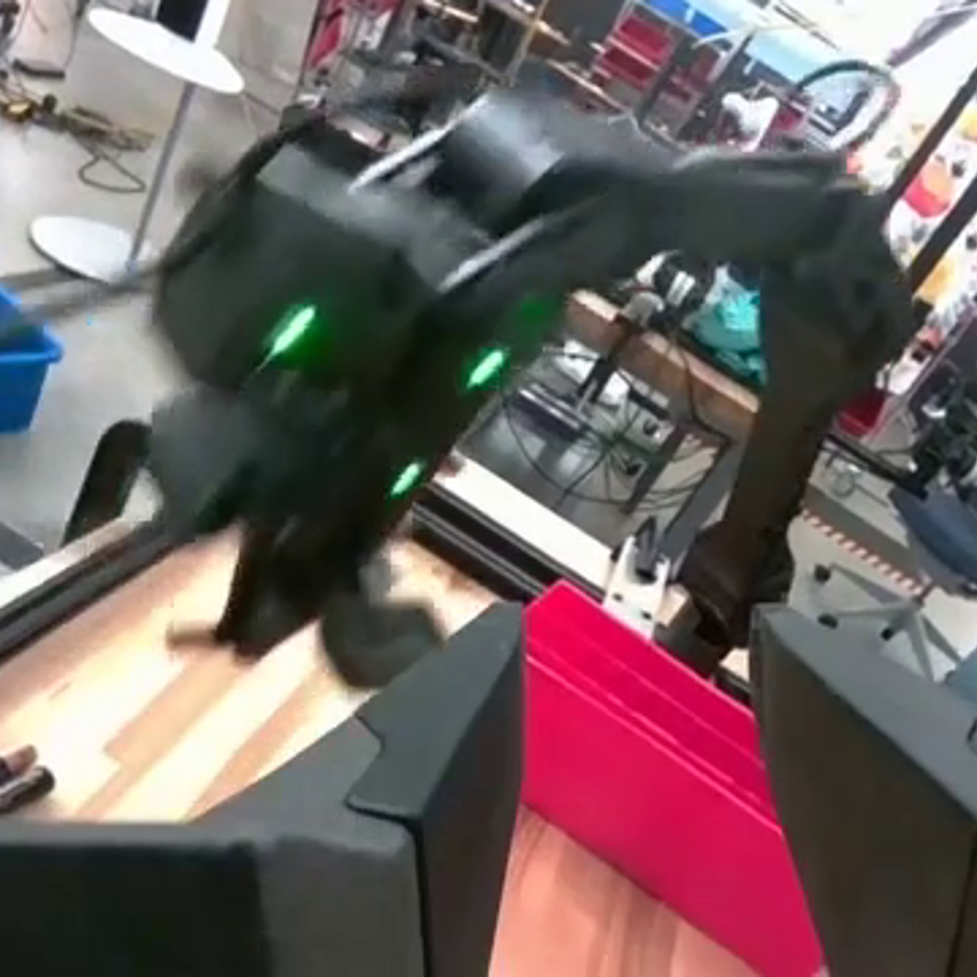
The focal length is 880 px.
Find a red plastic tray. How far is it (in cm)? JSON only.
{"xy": [647, 782], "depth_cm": 52.0}
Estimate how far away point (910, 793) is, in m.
0.067
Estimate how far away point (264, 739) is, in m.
0.509
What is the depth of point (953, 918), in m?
0.062
